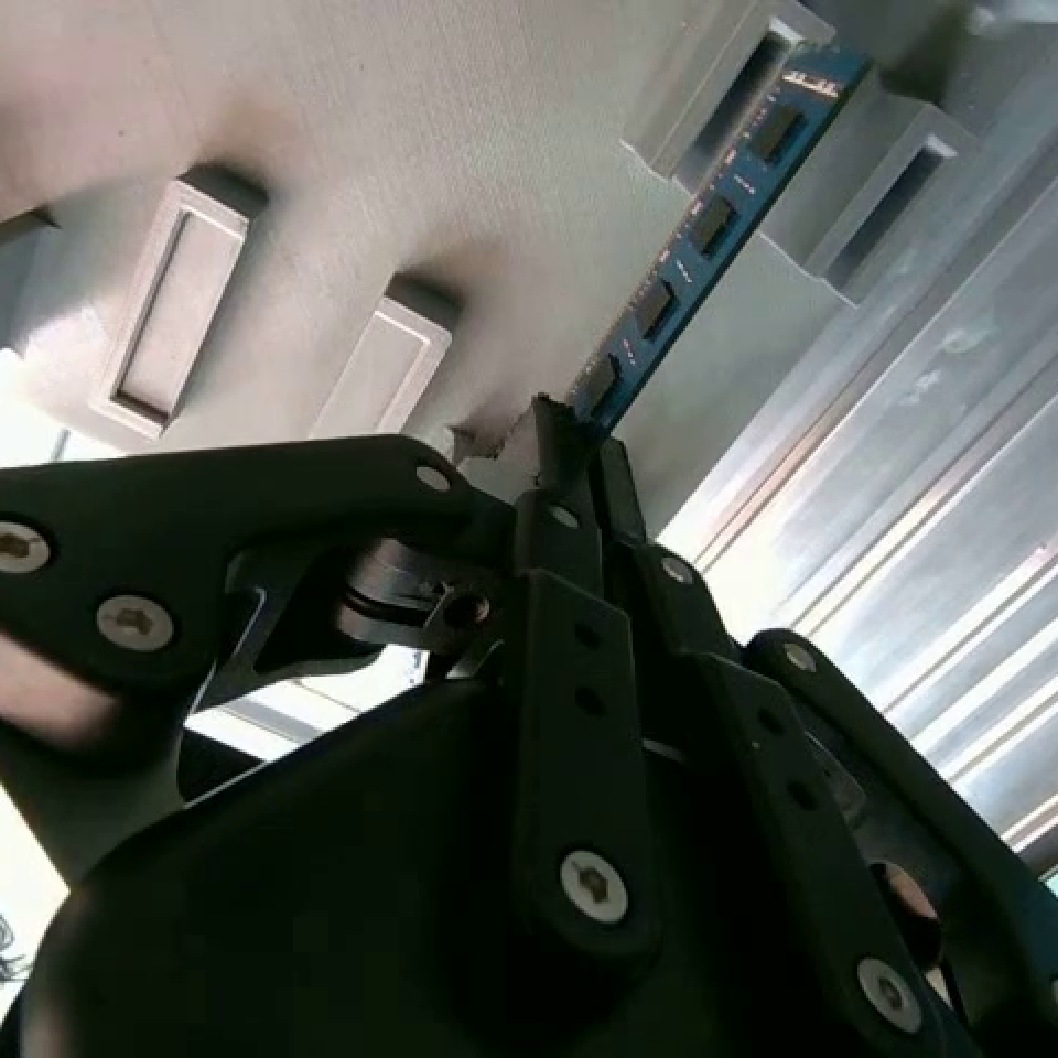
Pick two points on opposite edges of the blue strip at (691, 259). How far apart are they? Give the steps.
True span ~ 7.2 cm
Edges: (581, 419), (839, 48)
Span in pixels = sqrt((839 - 581)**2 + (419 - 48)**2) = 452 px
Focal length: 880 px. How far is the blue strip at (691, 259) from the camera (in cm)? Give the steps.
Distance = focal length * true span / span in pixels = 880 * 7.2 / 452 = 14.0 cm
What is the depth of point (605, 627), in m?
0.098
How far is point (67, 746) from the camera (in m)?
0.072
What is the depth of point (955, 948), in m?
0.093
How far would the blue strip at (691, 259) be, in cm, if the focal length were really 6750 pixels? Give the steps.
Distance = focal length * true span / span in pixels = 6750 * 7.2 / 452 = 107.5 cm
